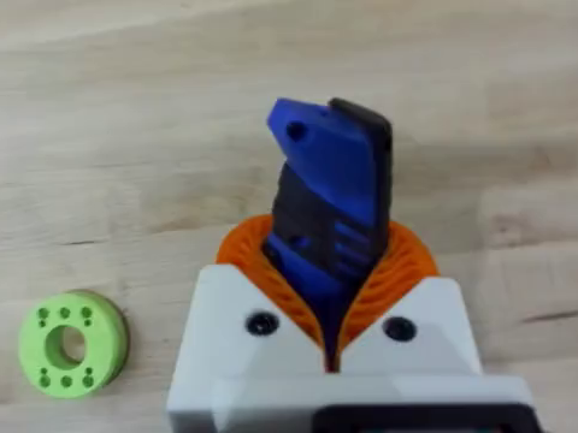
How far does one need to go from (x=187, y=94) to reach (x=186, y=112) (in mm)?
17

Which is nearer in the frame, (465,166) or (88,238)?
(465,166)

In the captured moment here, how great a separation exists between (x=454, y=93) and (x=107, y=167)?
31.7 cm

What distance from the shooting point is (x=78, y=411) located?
406 millimetres

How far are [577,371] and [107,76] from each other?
48.6 centimetres

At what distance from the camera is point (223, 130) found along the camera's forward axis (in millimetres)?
400

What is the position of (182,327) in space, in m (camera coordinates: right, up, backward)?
(-0.093, -0.098, -0.398)

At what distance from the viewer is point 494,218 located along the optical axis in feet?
1.201

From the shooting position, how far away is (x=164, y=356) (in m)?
0.399

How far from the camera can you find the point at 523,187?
14.34 inches

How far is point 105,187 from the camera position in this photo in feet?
1.352

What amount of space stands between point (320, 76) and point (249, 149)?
91 mm

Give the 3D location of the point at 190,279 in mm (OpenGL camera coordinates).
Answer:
(-86, -56, -399)

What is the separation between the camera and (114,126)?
413 mm

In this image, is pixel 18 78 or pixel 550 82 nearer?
pixel 550 82

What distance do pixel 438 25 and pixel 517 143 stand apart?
124 mm

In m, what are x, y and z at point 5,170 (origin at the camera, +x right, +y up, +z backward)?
(-0.261, 0.043, -0.425)

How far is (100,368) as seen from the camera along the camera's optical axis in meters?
0.383

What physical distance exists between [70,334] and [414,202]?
0.325 metres

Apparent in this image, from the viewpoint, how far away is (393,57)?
1.254ft
